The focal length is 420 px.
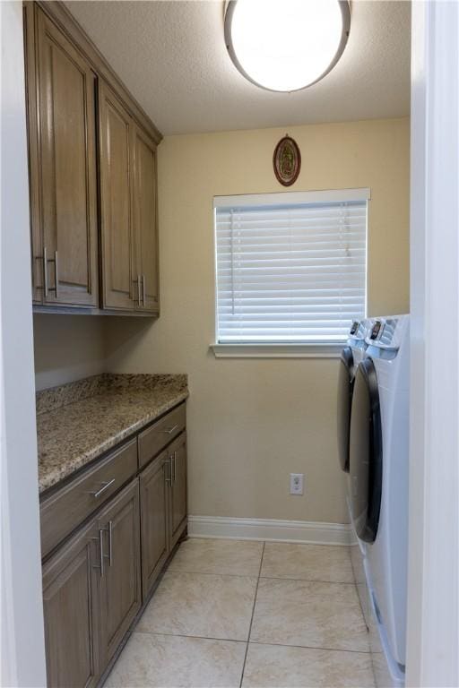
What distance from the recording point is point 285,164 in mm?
2359

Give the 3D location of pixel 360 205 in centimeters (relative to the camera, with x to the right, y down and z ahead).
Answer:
(73, -77, 236)

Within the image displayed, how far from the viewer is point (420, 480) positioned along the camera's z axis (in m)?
0.67

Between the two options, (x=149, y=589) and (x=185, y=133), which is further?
(x=185, y=133)

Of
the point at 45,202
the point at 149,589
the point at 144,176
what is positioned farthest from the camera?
the point at 144,176

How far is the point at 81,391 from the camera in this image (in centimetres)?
221

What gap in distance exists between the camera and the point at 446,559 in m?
0.61

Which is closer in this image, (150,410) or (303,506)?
(150,410)

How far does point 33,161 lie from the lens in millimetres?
1286

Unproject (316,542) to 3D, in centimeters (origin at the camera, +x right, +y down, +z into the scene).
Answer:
(50, 115, 245)

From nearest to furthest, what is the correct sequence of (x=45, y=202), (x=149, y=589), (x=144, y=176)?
(x=45, y=202), (x=149, y=589), (x=144, y=176)

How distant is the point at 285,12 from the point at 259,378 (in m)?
1.67

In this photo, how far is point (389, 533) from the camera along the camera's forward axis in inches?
43.4

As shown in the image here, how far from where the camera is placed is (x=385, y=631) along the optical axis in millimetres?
1206

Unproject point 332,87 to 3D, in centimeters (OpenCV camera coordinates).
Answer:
(47, -118, 194)

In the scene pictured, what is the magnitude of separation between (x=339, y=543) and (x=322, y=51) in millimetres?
2412

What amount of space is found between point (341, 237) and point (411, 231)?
1756 millimetres

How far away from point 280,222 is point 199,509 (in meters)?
1.76

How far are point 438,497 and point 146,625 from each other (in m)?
1.66

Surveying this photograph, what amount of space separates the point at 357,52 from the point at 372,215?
834 millimetres

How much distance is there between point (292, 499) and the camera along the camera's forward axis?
8.11 ft

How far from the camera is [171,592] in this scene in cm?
201

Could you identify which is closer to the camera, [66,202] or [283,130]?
[66,202]
